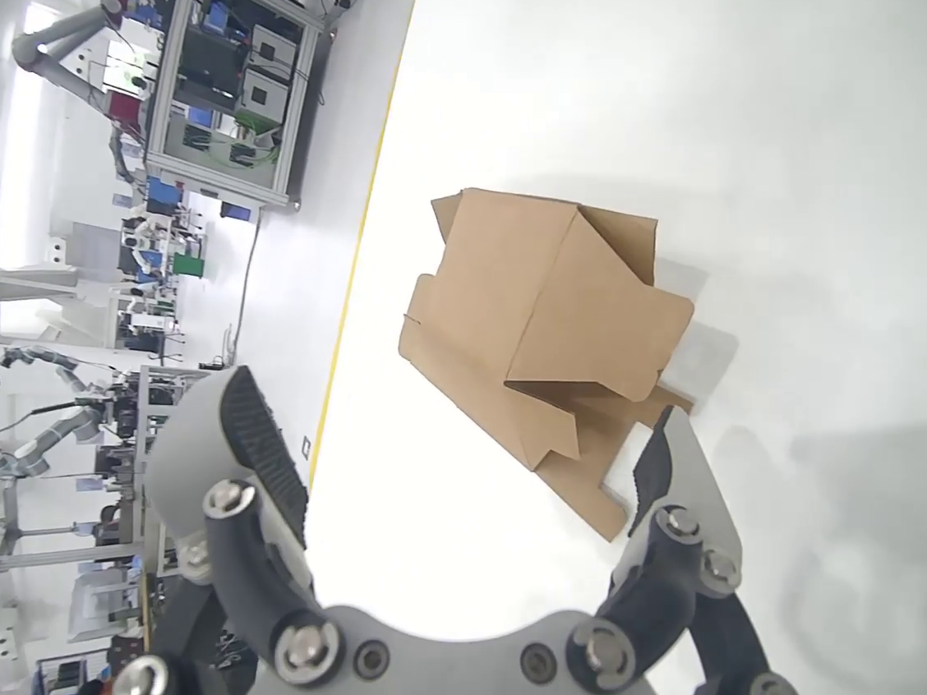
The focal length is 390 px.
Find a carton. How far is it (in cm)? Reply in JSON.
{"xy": [541, 323], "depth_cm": 16.8}
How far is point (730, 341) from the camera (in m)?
0.161
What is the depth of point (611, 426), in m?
0.196
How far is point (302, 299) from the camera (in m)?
2.523
